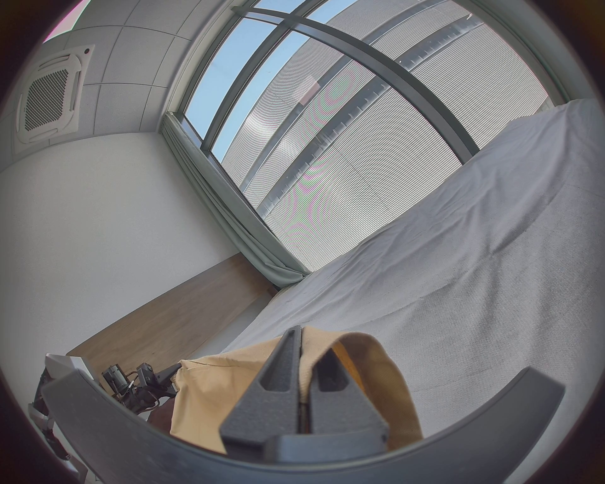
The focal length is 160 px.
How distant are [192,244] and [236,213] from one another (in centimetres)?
42.9

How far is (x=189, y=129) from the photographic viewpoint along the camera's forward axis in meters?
1.45

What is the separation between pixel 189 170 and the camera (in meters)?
1.33

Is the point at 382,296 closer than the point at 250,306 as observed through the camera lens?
Yes

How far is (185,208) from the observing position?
4.167 ft

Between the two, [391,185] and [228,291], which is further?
[228,291]

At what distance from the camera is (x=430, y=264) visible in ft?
0.88

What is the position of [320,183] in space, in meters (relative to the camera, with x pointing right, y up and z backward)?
(0.129, 0.392, -1.049)

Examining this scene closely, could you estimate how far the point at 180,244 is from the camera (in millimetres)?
1065

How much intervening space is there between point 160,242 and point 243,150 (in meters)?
1.00

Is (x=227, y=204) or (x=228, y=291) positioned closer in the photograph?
(x=228, y=291)

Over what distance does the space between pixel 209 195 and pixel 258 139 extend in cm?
62.9

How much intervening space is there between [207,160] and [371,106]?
4.513 feet

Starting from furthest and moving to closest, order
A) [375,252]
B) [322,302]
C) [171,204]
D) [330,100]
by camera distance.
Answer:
1. [171,204]
2. [330,100]
3. [375,252]
4. [322,302]

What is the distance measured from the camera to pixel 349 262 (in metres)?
0.72

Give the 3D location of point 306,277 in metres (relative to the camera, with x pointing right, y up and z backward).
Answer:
(0.033, -0.251, -1.164)

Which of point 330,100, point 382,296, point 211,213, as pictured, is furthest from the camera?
point 211,213

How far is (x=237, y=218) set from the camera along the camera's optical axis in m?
1.24

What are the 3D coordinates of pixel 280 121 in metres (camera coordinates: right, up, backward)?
(-0.152, 0.893, -1.030)

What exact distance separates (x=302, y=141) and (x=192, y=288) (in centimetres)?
123.2

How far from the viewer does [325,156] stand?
982 millimetres

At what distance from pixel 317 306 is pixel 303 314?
0.06 meters

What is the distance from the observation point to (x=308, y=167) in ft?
3.45
